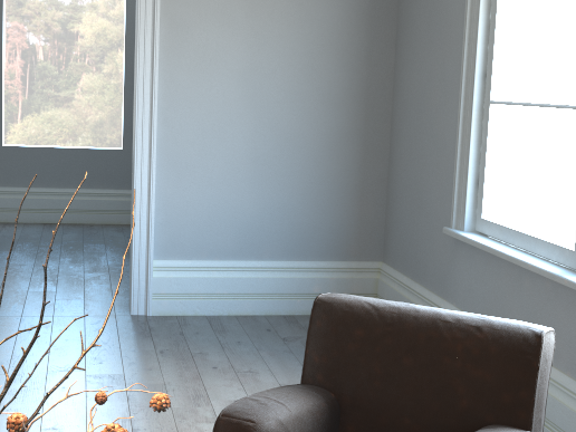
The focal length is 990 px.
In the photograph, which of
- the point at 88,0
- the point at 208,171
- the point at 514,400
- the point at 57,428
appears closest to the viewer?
the point at 514,400

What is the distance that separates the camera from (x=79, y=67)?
40.2ft

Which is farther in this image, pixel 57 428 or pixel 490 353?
pixel 57 428

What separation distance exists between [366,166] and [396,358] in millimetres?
3466

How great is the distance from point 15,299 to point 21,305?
17 cm

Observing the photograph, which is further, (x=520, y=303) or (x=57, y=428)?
(x=520, y=303)

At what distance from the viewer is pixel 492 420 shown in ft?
9.82

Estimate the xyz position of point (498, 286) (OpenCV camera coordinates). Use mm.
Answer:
(1023, 342, 4794)

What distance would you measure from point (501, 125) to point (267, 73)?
68.7 inches

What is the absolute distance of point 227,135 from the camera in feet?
20.7

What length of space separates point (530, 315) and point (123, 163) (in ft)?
21.2

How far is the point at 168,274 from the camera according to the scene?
632 centimetres

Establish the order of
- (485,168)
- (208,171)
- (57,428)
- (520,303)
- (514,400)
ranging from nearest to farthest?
1. (514,400)
2. (57,428)
3. (520,303)
4. (485,168)
5. (208,171)

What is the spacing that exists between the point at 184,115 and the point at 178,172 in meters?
0.36

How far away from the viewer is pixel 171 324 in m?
6.12

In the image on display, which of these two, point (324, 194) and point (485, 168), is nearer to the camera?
point (485, 168)

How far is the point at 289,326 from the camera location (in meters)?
6.20

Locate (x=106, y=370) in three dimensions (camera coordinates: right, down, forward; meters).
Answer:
(-0.93, 0.79, 5.10)

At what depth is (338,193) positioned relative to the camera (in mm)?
6502

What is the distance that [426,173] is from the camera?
5.81 metres

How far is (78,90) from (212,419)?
8534 millimetres

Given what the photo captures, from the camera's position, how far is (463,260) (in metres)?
5.23

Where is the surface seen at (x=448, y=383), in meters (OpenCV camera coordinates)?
(0.50, 0.52, 3.06)
